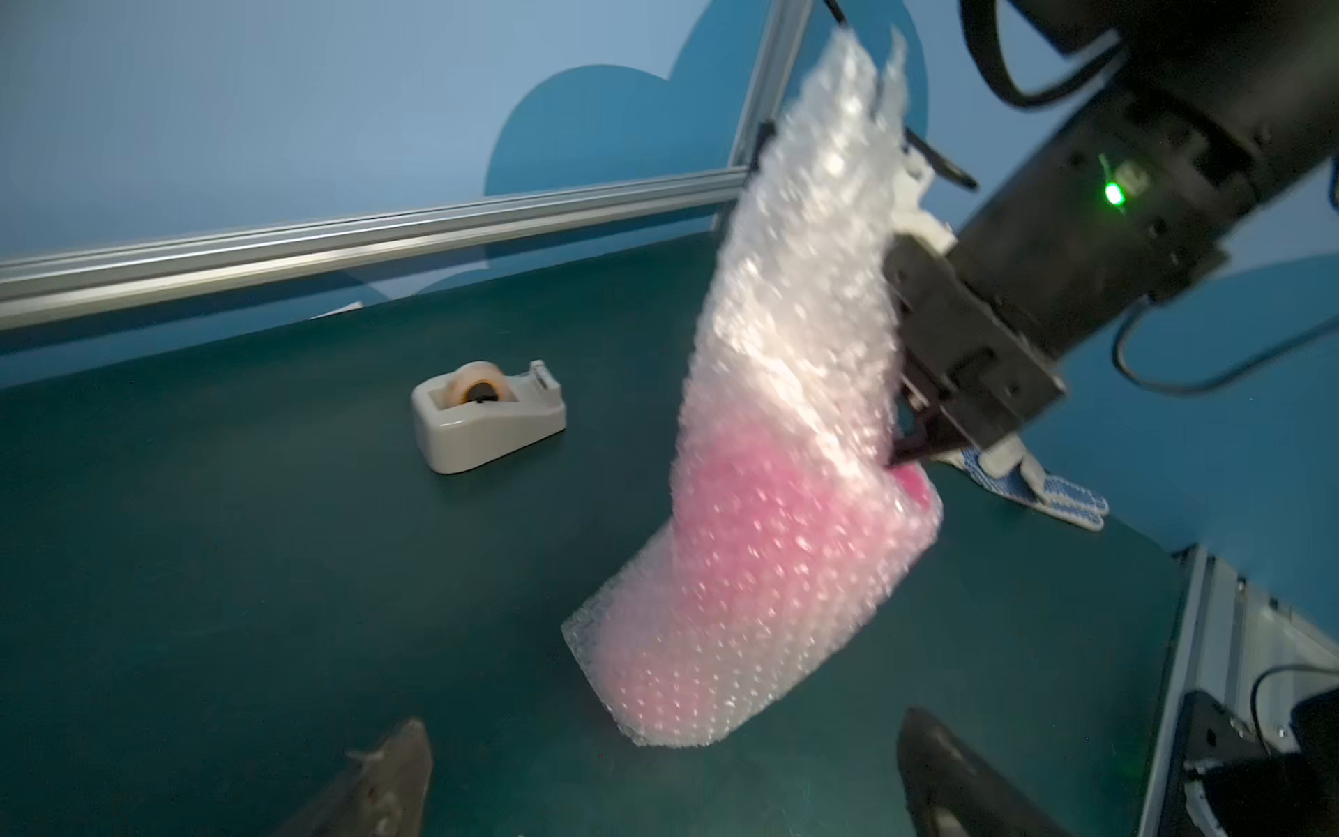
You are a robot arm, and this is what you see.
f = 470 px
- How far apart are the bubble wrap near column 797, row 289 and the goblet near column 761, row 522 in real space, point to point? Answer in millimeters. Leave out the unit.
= 64
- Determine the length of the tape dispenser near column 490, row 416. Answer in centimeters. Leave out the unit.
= 10.7
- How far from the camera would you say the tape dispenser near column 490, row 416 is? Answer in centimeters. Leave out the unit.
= 33.8
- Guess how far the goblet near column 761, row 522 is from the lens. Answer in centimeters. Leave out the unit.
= 14.1
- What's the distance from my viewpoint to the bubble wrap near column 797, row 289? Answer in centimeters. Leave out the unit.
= 12.6
